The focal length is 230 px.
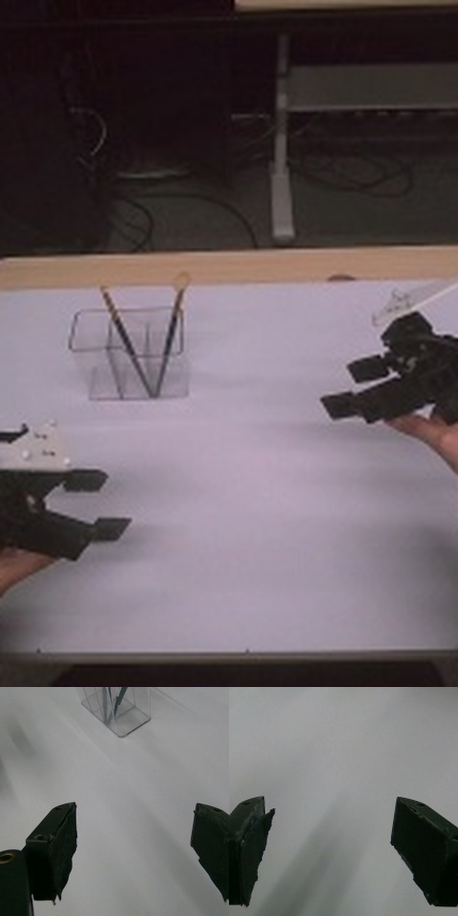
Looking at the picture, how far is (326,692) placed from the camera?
25.3 centimetres

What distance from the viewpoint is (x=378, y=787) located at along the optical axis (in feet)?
0.682

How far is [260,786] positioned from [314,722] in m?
0.090

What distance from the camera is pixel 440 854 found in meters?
0.075

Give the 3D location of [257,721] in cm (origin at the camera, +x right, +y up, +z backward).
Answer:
(-8.4, 7.8, -21.3)

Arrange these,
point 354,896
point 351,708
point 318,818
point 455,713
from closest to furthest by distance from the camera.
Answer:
point 354,896 < point 318,818 < point 351,708 < point 455,713

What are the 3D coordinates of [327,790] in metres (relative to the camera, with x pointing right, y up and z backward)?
(-0.014, 0.009, -0.195)

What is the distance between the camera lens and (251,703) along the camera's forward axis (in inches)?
8.78

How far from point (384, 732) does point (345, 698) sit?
0.195 feet

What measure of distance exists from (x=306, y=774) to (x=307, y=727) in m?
0.056

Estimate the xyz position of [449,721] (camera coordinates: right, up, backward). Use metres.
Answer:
(0.114, 0.088, -0.272)

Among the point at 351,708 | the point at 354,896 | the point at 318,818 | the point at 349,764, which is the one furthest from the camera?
the point at 351,708

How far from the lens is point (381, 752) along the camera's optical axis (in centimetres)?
22.8

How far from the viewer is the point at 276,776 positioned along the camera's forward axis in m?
0.190

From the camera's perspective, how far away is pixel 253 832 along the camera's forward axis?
76 mm

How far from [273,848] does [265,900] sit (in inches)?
1.38

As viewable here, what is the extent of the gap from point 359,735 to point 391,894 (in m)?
0.147

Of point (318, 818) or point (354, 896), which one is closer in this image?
point (354, 896)

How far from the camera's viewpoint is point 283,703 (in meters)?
0.232

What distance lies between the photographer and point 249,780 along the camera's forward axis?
183 mm

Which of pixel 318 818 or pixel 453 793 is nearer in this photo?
pixel 318 818

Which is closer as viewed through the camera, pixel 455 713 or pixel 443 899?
pixel 443 899

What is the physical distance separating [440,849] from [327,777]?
13.7 centimetres
